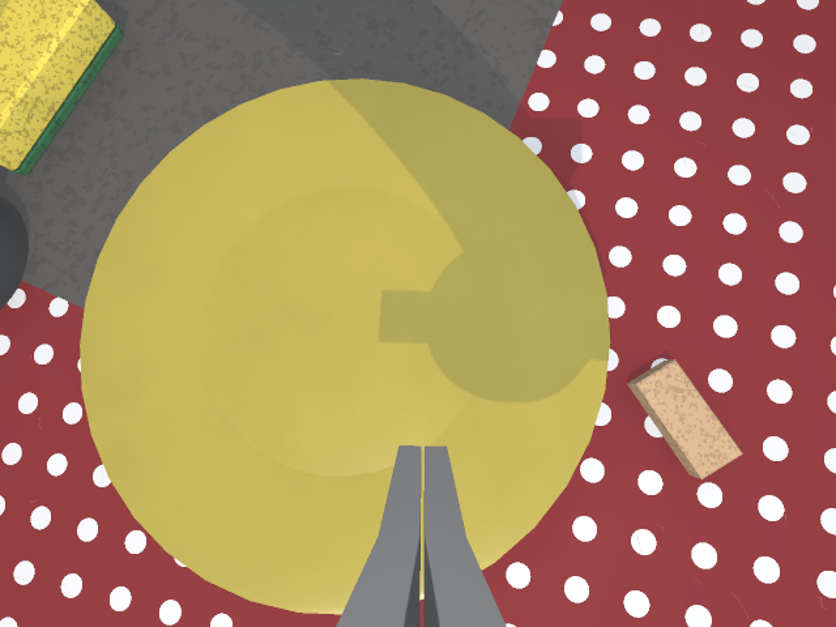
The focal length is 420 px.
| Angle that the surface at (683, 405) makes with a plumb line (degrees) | 90 deg |
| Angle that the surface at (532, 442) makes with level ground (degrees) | 12 deg |
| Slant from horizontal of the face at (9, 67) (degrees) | 0 deg |
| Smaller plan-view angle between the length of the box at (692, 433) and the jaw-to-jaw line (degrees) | 58 deg |
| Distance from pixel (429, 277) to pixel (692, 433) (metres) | 0.146 meters |
